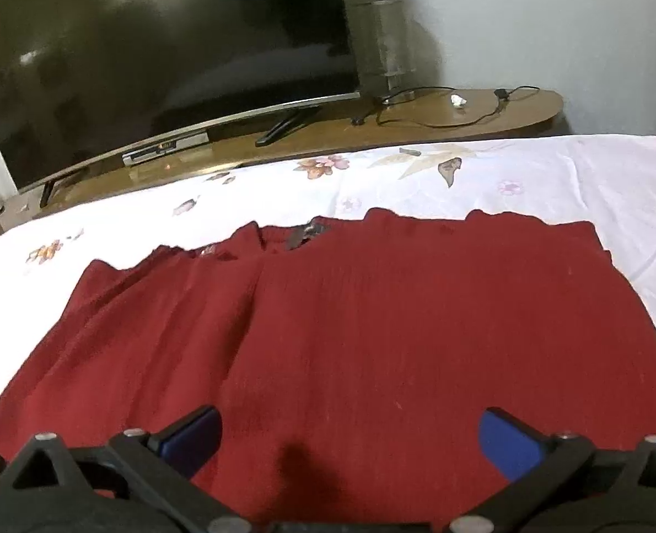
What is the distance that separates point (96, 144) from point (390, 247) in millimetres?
1064

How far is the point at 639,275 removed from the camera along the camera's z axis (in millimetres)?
234

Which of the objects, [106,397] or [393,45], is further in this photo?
[393,45]

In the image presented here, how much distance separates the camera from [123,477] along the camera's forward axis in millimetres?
71

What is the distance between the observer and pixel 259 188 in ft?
1.489

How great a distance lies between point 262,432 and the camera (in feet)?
0.610

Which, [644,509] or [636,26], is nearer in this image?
[644,509]

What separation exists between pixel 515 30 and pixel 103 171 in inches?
49.28

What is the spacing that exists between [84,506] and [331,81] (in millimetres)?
924

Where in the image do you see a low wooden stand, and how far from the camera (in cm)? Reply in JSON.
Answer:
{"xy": [418, 122], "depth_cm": 81.2}

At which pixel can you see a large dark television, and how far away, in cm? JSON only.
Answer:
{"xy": [159, 50], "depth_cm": 83.5}

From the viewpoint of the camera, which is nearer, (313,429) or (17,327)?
(313,429)

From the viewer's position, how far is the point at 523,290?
222 millimetres

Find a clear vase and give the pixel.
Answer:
(385,44)

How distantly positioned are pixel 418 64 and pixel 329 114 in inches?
12.80

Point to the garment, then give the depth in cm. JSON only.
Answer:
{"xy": [363, 325], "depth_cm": 22.7}

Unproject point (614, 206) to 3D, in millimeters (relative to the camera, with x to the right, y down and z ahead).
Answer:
(260, -63, 306)

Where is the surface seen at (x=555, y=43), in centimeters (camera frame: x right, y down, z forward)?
(61.7, -64.6, 88.8)

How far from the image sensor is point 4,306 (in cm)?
38.4

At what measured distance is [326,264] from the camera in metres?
0.276

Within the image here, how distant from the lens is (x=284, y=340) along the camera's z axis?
0.741 feet
